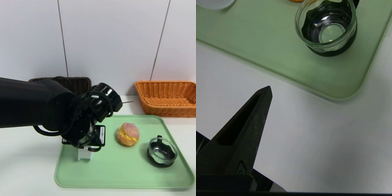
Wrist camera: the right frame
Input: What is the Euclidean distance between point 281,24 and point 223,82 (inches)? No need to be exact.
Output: The straight-line distance between point 281,24 and point 223,82 is 6 inches.
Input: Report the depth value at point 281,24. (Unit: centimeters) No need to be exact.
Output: Measured from the camera, point 281,24 is 30 centimeters away.
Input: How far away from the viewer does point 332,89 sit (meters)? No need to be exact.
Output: Point 332,89 is at a depth of 0.25 meters.
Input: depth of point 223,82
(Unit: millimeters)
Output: The camera is separated from point 223,82 by 329 millimeters.
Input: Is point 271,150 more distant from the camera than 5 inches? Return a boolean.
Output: true
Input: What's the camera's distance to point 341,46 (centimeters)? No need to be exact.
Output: Looking through the camera, point 341,46 is about 22 centimeters away.
